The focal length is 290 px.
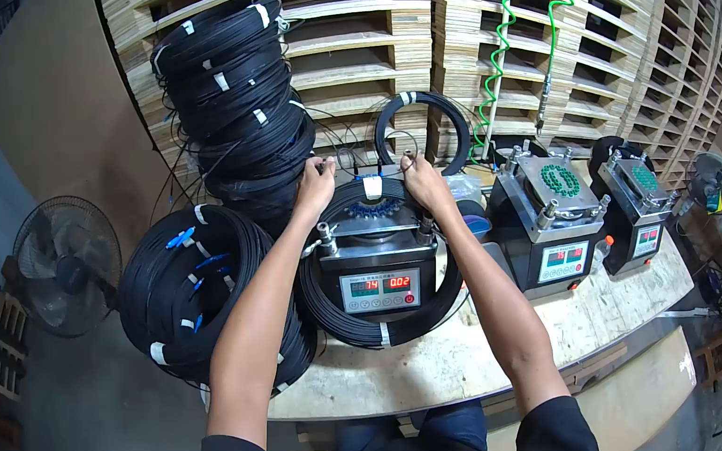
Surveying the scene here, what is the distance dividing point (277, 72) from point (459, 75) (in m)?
0.582

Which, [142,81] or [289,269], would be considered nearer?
[289,269]

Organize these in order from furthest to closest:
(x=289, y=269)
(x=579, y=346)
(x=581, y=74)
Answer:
(x=581, y=74)
(x=579, y=346)
(x=289, y=269)

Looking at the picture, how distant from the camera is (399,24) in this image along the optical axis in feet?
2.299

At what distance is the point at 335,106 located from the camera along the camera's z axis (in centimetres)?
92.3

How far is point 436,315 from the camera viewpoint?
0.504 metres

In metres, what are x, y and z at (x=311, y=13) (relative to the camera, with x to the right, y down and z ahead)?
(-0.141, -0.595, 0.636)

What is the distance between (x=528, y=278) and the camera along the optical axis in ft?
1.831

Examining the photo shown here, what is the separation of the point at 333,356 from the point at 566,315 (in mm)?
615

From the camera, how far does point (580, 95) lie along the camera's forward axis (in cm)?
96.8

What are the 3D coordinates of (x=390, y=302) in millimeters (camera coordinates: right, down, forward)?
(58, 152, 555)

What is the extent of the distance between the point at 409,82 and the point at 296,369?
0.876 m

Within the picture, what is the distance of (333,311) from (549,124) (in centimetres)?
111.9

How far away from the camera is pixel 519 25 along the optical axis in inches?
32.98

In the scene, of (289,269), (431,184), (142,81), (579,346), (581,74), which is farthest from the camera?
(581,74)

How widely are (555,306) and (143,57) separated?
4.827 feet

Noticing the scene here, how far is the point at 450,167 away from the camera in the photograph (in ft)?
2.935

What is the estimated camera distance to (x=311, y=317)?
53.7 cm

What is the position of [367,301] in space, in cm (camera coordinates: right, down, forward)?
(1.3, 14.8, 55.2)

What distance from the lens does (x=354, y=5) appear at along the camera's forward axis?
646 millimetres

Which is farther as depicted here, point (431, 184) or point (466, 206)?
point (466, 206)

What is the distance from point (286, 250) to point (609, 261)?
0.963 meters

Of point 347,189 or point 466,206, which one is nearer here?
point 347,189
